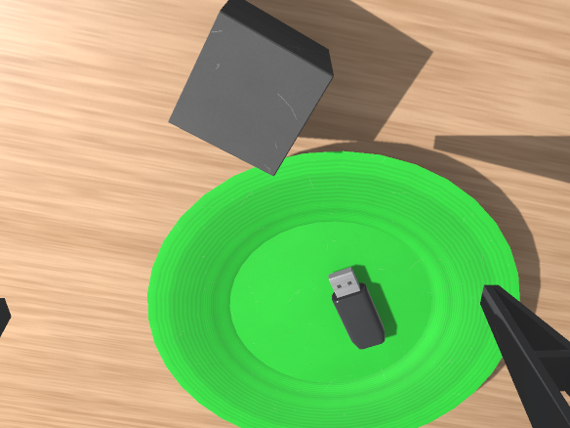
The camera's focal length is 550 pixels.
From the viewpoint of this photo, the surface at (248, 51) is 18 centimeters away.
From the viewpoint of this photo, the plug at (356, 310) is 27 centimeters away.
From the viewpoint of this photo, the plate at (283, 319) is 28 centimeters away.
